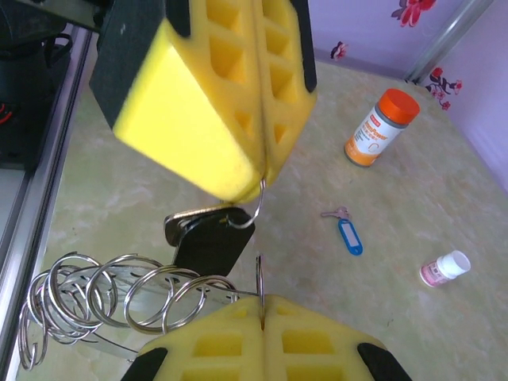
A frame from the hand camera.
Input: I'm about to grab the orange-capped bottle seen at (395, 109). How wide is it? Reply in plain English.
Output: The span of the orange-capped bottle seen at (395, 109) from edge to edge is 4.9 cm.
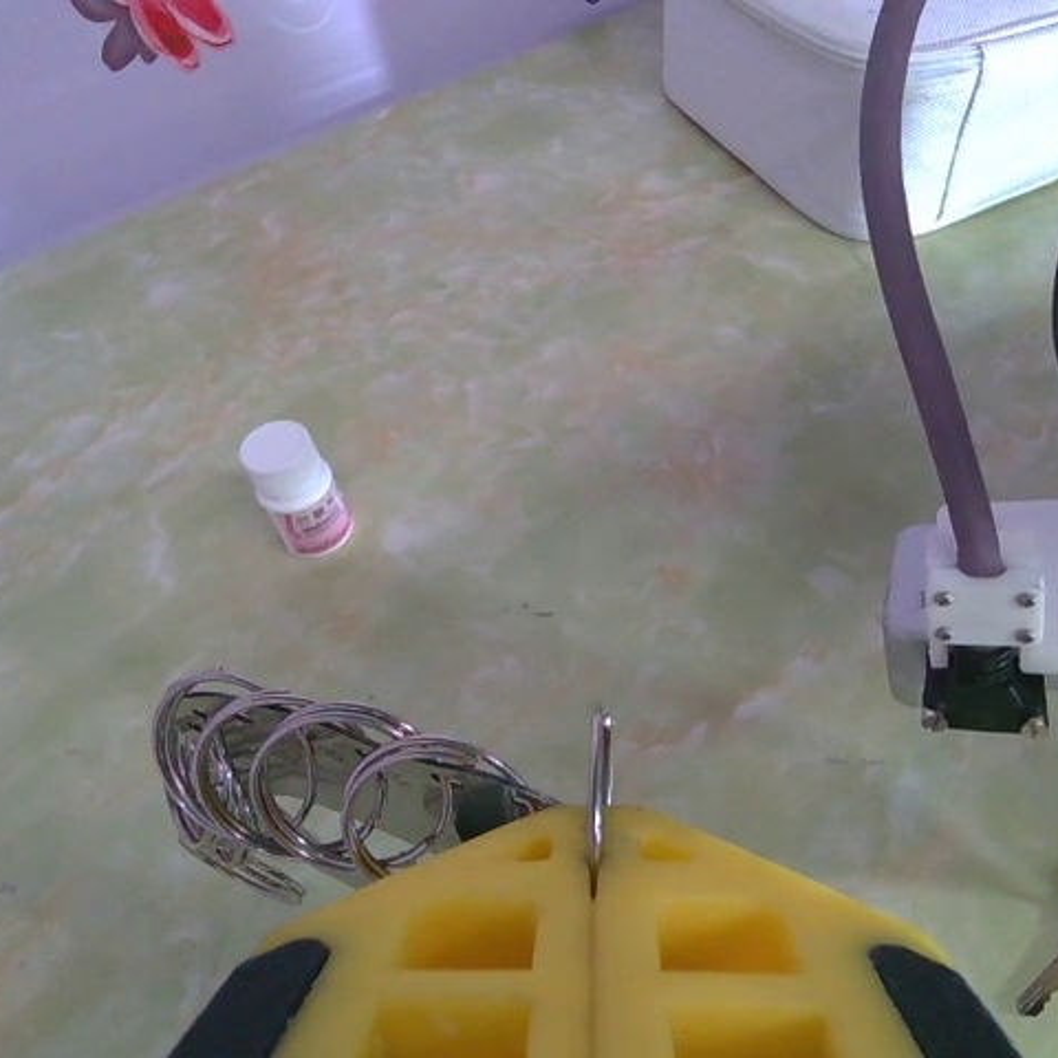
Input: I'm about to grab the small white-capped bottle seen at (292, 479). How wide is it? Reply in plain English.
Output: The span of the small white-capped bottle seen at (292, 479) from edge to edge is 2.8 cm.
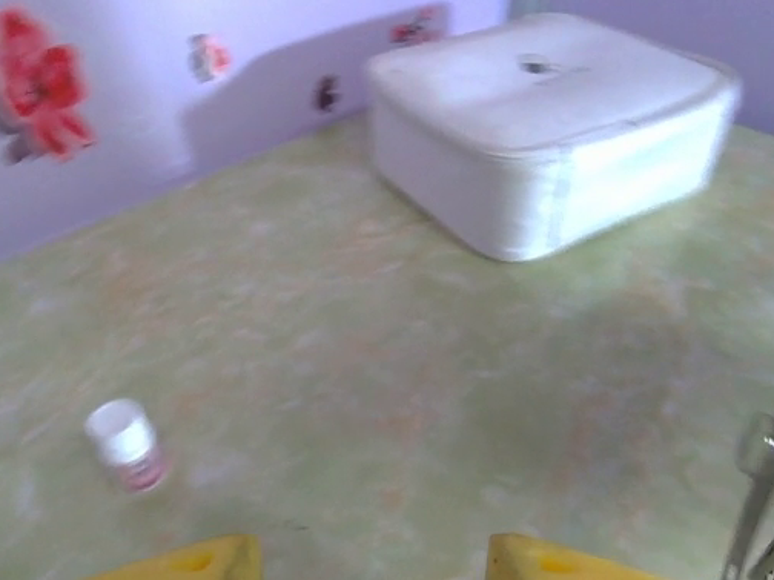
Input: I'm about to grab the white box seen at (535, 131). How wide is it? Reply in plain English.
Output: The span of the white box seen at (535, 131) from edge to edge is 29.7 cm.
